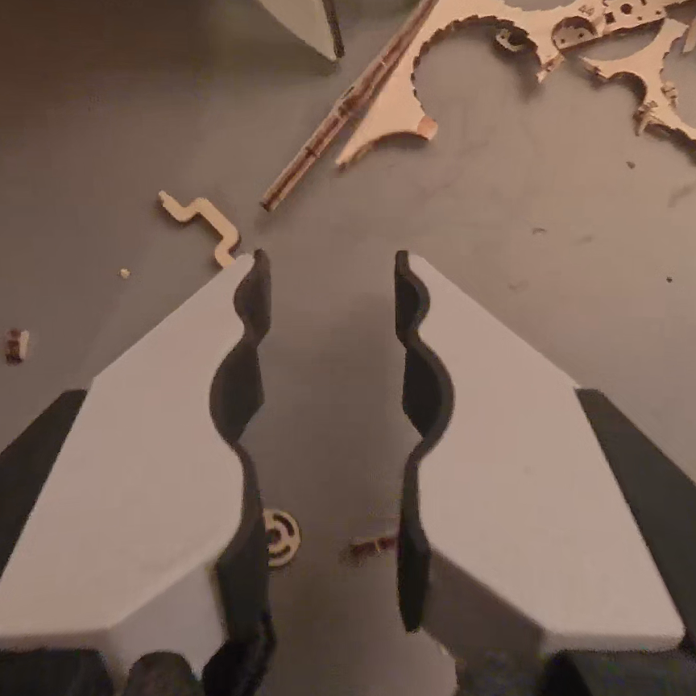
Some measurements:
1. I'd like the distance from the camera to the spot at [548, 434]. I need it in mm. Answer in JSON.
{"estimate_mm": 87}
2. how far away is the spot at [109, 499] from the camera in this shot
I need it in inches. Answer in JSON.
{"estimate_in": 3.0}
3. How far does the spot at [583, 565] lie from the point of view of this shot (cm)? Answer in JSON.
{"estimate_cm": 7.1}
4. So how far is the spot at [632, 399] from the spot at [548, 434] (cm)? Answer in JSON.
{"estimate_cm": 8.4}
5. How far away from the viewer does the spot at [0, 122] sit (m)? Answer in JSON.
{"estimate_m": 0.178}
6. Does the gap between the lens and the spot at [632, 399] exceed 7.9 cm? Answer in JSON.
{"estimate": true}
